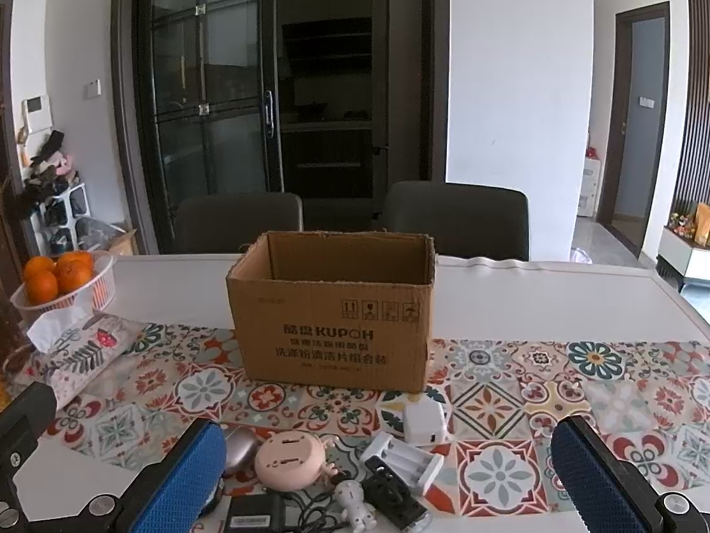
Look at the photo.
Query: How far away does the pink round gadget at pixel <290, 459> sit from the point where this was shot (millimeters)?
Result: 347 mm
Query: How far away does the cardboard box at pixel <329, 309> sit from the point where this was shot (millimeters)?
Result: 418 mm
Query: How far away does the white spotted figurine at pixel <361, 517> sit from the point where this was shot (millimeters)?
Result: 314 mm
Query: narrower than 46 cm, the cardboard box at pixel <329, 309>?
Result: yes
